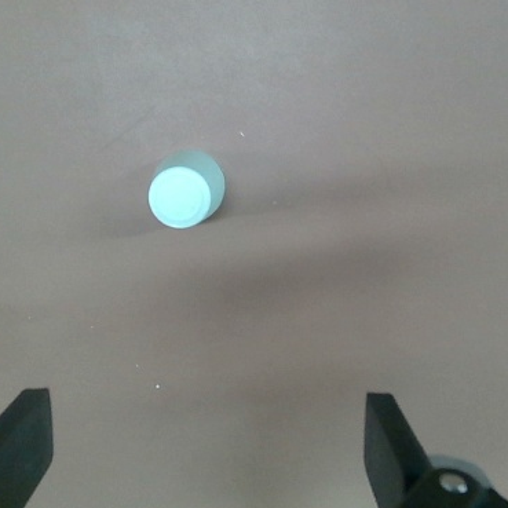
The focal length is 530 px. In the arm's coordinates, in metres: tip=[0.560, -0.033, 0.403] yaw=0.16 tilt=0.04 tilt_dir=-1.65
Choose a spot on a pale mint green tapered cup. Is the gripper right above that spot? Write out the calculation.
Pale mint green tapered cup: at (187, 185)
Spot straight below the gripper: (237, 209)
Error right in the picture ≈ -0.042 m
Error up in the picture ≈ 0.035 m
Picture right, in the arm's axes = (cos(yaw), sin(yaw)) = (cos(0.16), sin(0.16)) = (0.987, 0.159)
Picture up, in the arm's axes = (-sin(yaw), cos(yaw)) = (-0.159, 0.987)
Move = error right * picture right + error up * picture up = -0.042 * (0.987, 0.159) + 0.035 * (-0.159, 0.987) = (-0.047, 0.028) m
New position = tip + move = (0.560, -0.033) + (-0.047, 0.028) = (0.513, -0.005) m
Distance to move = sqrt((-0.047)^2 + 0.028^2) = 0.055 m
Lined up (within 0.02 m)? 0.055 >= 0.02, so no
